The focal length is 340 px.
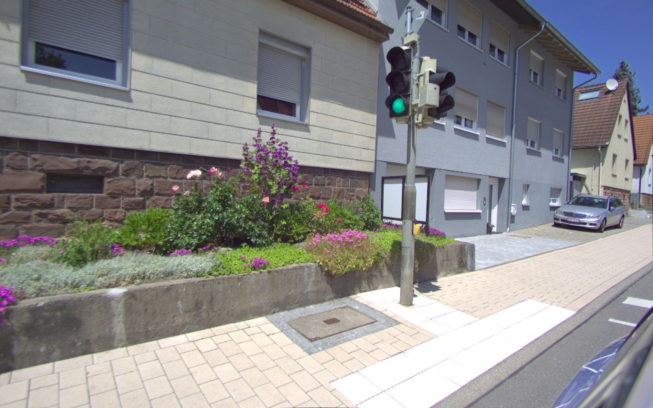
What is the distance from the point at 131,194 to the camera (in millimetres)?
5129

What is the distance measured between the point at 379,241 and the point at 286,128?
300cm

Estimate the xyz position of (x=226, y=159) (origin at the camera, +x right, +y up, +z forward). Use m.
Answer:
(-1.72, 0.71, 6.06)

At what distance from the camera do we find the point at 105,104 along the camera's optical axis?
485 centimetres

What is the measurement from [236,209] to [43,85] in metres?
2.95

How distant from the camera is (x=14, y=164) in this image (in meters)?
4.31

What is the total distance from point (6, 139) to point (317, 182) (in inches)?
195

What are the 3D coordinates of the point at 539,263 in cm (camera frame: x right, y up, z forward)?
(470, -133, 731)

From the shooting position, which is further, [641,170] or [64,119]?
[641,170]

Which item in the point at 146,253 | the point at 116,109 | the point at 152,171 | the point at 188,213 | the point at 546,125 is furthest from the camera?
the point at 546,125

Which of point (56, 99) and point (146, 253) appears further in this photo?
point (56, 99)

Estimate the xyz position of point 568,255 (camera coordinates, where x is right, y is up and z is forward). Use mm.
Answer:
(6147, -1335, 8433)

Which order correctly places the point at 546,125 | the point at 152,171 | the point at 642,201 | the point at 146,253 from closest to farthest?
1. the point at 146,253
2. the point at 152,171
3. the point at 546,125
4. the point at 642,201

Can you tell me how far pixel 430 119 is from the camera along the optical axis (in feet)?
13.6

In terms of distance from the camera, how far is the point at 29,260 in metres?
3.39

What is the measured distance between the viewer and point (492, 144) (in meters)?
12.2

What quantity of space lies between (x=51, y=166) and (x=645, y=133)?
1745 inches

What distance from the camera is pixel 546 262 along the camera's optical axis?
7.47 meters

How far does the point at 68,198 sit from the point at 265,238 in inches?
110

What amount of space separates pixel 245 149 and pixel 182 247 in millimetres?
1778

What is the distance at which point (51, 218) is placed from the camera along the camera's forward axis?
14.9ft

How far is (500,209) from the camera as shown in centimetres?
1325

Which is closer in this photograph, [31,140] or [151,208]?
[31,140]
